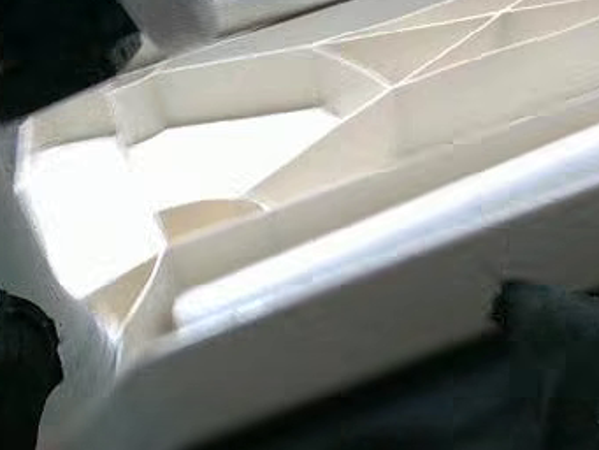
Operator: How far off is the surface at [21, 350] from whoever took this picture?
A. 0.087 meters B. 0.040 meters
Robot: A.
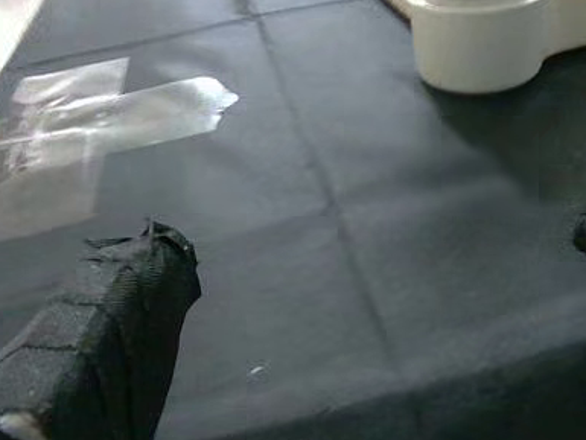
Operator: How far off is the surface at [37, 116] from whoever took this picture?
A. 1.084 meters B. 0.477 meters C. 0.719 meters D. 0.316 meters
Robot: D.
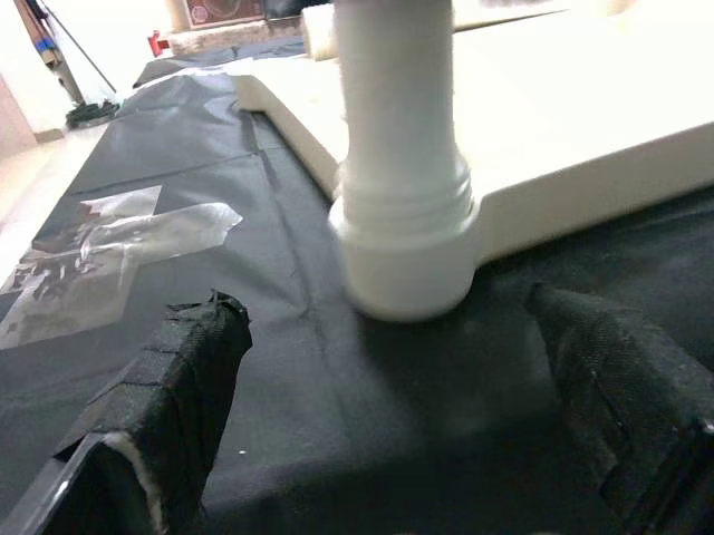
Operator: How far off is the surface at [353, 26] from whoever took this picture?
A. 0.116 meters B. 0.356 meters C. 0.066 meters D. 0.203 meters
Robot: A.
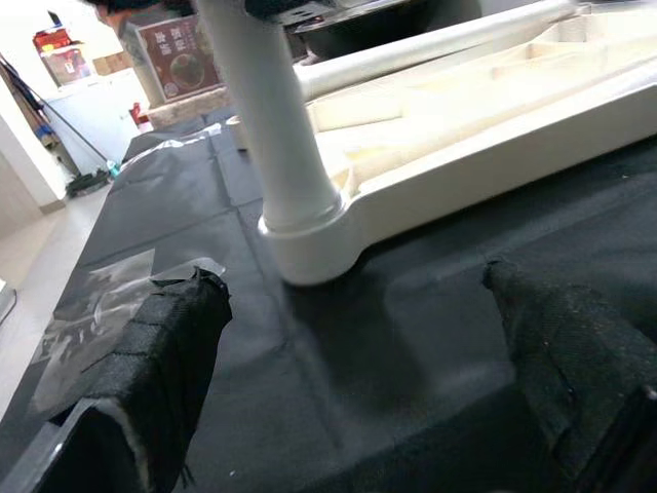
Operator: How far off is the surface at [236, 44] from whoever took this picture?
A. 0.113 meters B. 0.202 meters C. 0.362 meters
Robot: B.
